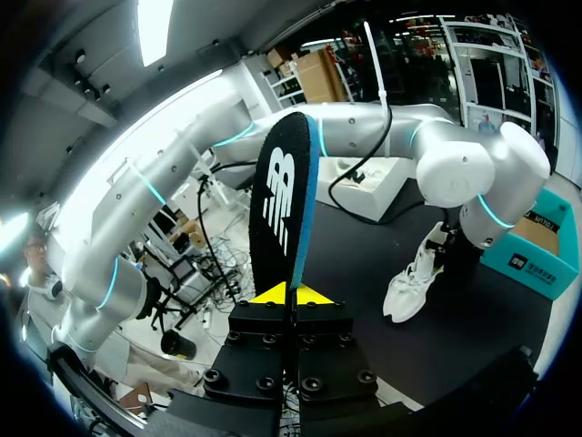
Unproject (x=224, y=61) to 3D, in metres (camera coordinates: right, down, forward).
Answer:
(-1.714, -3.846, 3.474)

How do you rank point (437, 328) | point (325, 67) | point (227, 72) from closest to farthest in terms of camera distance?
point (437, 328), point (325, 67), point (227, 72)

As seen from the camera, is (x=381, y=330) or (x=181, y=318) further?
(x=181, y=318)

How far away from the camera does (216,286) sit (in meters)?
1.831

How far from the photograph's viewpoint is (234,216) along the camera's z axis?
295.4cm

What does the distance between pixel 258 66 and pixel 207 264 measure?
5.001 m

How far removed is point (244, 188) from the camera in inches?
63.74

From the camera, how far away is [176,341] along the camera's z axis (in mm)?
1183

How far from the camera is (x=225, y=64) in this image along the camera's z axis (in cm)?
353.7

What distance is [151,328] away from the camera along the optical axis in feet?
5.676

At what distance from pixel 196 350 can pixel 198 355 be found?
7.0 cm

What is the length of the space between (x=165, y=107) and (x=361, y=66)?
441.7 cm

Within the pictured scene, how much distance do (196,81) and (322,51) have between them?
9.733 ft

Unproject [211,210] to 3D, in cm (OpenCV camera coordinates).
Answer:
(-159.8, -7.7, 357.5)

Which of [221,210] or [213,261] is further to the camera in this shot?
[221,210]

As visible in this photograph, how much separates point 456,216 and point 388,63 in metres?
4.580

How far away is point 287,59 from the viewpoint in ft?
11.604

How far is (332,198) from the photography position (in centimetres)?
78.5

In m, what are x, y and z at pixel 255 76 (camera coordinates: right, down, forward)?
(-0.992, -3.684, 4.093)

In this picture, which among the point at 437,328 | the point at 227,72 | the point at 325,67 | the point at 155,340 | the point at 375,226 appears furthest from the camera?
the point at 227,72

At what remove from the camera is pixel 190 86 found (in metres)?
3.350

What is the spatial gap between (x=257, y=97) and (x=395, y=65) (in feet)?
11.740

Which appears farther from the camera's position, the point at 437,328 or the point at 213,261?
the point at 213,261
